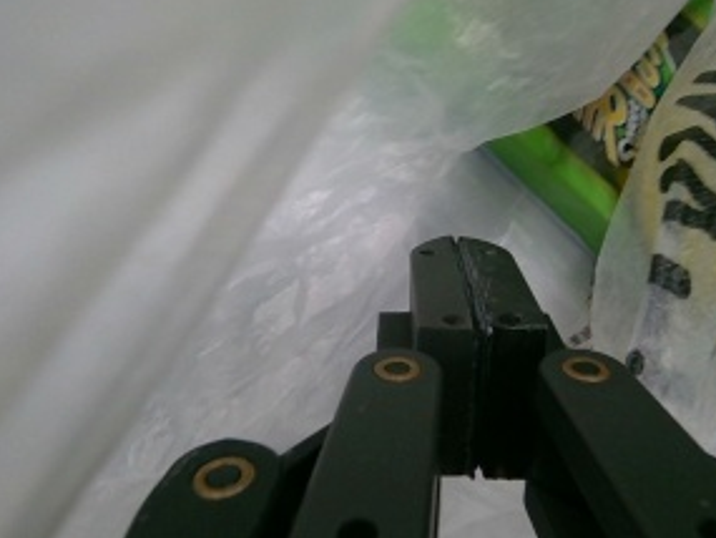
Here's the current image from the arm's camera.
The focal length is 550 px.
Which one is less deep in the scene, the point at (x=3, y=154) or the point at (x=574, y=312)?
point at (x=3, y=154)

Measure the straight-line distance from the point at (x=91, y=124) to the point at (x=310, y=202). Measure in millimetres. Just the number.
51

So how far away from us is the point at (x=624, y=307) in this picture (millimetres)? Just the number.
132

